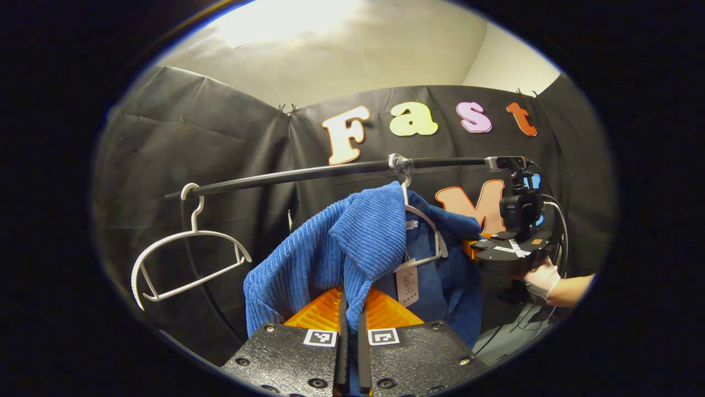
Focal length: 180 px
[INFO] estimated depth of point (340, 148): 32 inches
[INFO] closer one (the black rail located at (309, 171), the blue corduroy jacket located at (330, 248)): The blue corduroy jacket
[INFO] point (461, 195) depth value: 23 inches
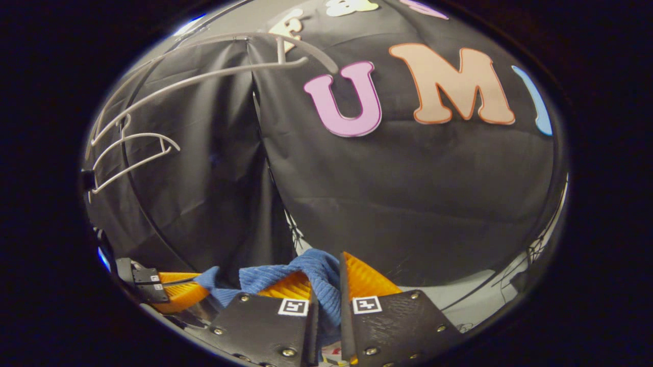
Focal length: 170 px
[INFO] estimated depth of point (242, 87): 24 inches
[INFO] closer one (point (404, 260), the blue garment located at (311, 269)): The blue garment located at (311, 269)
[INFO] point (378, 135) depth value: 19 inches
